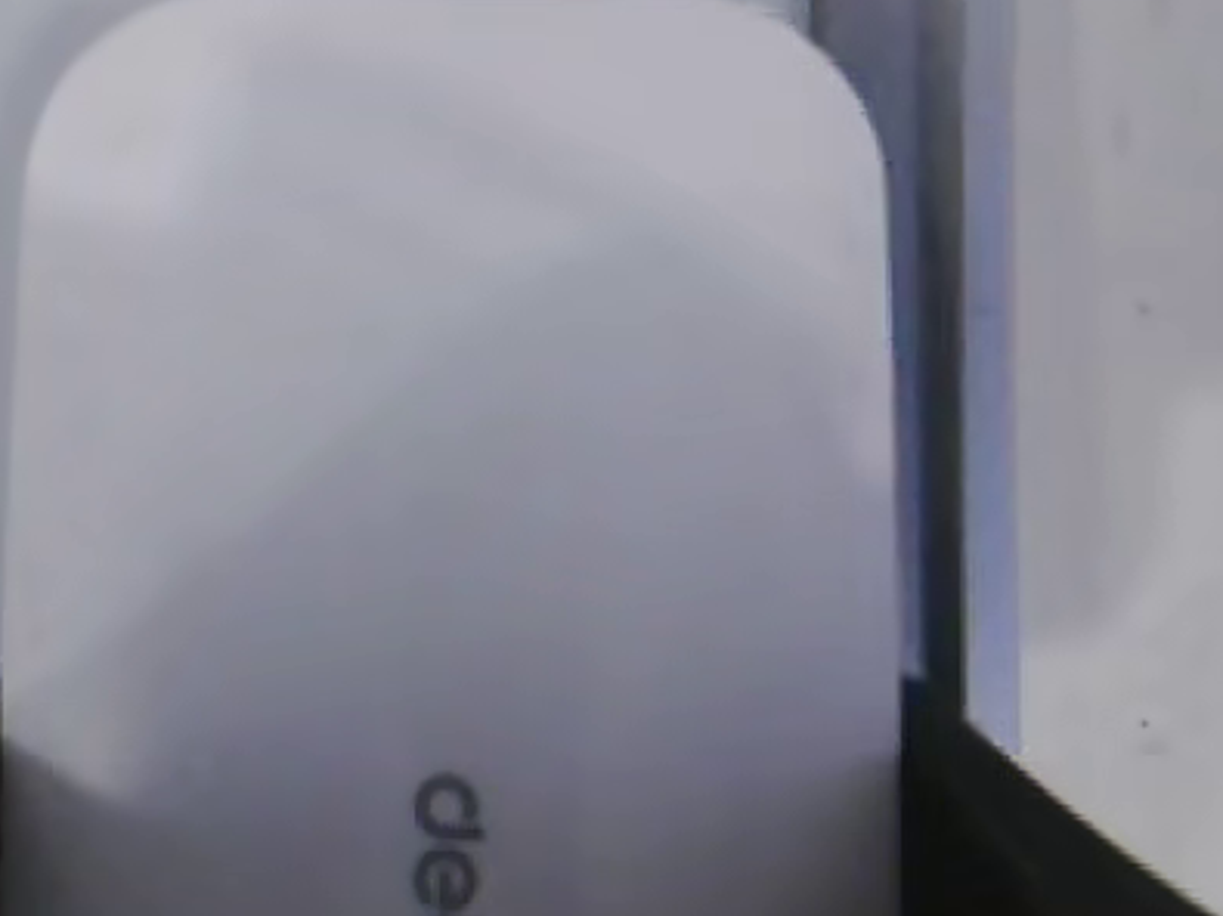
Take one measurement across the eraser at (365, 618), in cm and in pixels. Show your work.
Real size ≈ 6.1 cm
Edge pixels: (4, 618), (899, 618)
Apparent size = 899 - 4 = 895 px
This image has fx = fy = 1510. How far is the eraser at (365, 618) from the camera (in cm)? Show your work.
Depth = focal length × real size / apparent size = 1510 × 6.1 / 895 = 10.3 cm
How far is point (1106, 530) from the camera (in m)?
0.152
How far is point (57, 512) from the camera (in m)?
0.104
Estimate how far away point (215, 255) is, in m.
0.105
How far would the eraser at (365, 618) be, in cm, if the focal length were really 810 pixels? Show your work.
Depth = focal length × real size / apparent size = 810 × 6.1 / 895 = 5.5 cm
